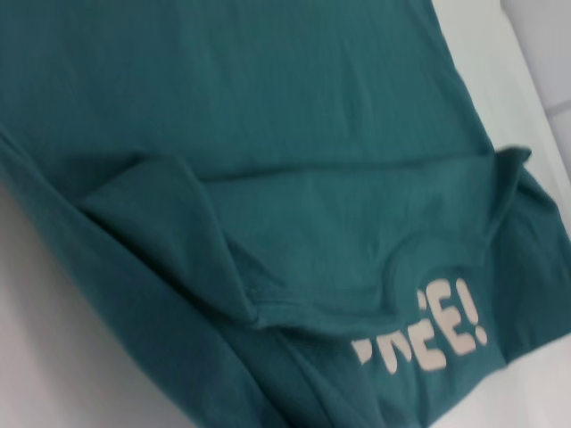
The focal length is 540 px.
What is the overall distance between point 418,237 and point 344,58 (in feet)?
0.481

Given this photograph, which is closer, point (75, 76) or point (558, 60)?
point (75, 76)

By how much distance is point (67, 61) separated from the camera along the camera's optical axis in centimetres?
23.1

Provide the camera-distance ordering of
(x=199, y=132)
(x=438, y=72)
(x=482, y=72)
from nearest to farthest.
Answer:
(x=199, y=132)
(x=438, y=72)
(x=482, y=72)

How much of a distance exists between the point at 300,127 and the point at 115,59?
0.129m

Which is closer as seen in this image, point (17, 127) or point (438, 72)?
point (17, 127)

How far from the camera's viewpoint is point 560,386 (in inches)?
20.85

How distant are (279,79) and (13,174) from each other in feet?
0.615

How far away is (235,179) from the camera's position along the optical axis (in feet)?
0.935

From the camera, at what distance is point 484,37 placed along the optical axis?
73.2cm

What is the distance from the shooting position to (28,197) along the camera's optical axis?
0.202 metres

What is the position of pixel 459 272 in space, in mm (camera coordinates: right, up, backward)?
(144, -44, -437)

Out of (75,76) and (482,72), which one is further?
(482,72)

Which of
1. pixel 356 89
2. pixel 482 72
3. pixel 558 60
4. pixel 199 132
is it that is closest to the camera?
pixel 199 132

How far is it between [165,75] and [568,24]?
773mm

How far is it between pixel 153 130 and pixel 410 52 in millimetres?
326

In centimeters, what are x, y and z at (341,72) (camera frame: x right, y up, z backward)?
(4.6, 10.8, -40.4)

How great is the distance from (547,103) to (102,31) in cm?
78.2

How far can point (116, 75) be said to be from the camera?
0.814ft

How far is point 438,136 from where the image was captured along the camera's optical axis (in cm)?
48.0

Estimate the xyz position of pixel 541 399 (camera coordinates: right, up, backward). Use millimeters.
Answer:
(231, -162, -485)

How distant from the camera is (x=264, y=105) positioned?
0.323 metres

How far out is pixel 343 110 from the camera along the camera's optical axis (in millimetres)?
390
